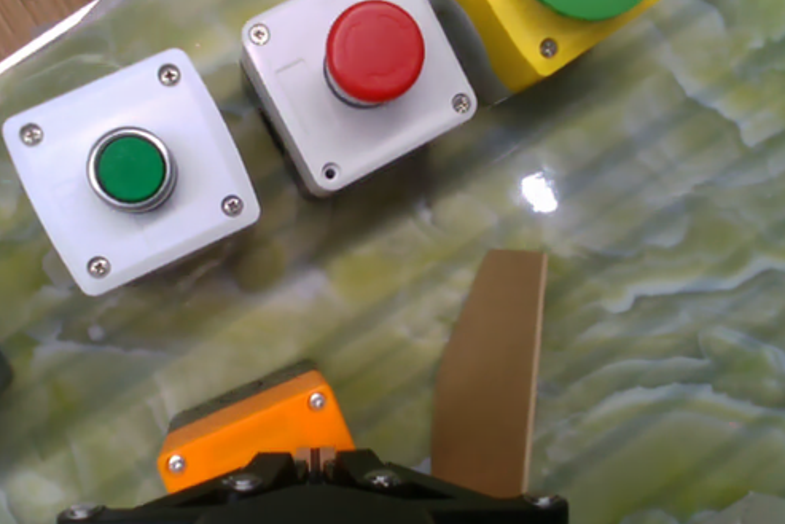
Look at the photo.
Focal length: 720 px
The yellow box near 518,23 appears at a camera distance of 28.3 centimeters.
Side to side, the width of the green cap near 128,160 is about 2.4 centimeters.
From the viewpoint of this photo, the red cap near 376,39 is 24.6 centimeters away.
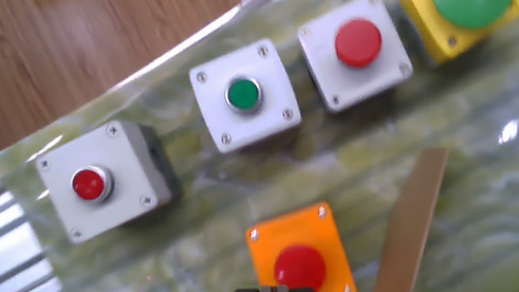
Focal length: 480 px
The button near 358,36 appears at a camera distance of 34.7 centimeters.
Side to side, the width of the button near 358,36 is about 3.3 centimeters.
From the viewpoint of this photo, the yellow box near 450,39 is 37.2 centimeters away.
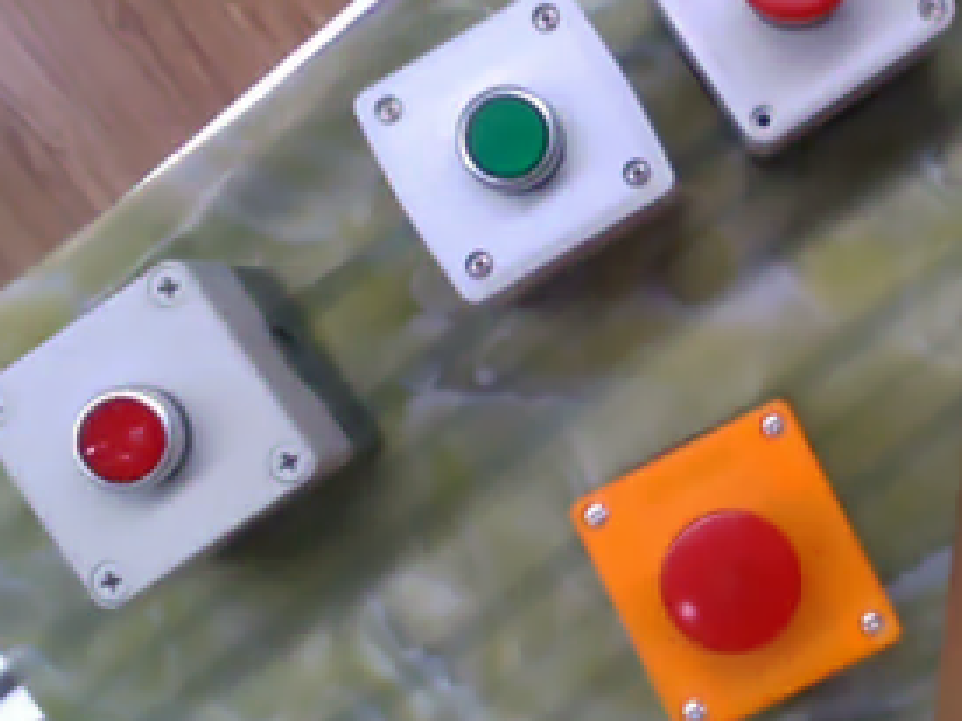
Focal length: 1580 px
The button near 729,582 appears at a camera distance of 43.5 centimeters.
